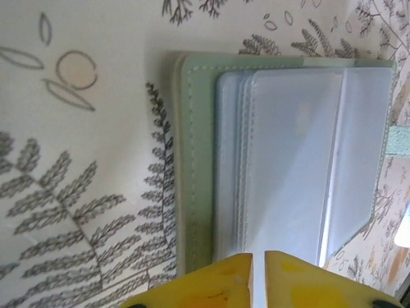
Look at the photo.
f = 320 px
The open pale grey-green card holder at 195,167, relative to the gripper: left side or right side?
Pretty sure it's left.
